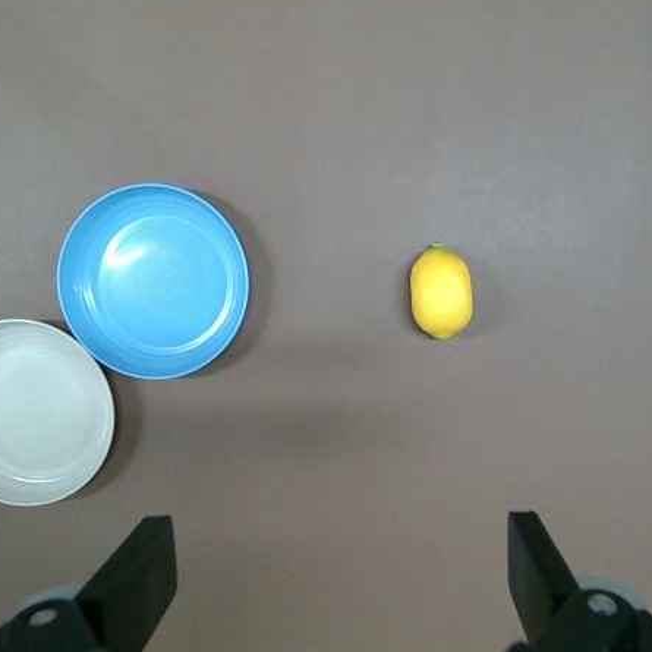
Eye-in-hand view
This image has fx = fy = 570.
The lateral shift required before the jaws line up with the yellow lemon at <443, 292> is 7 centimetres right.
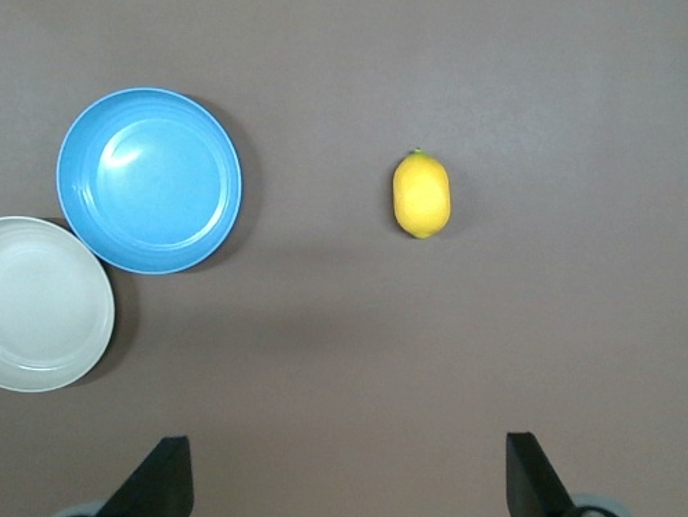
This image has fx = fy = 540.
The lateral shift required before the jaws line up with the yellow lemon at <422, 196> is 5 centimetres right.
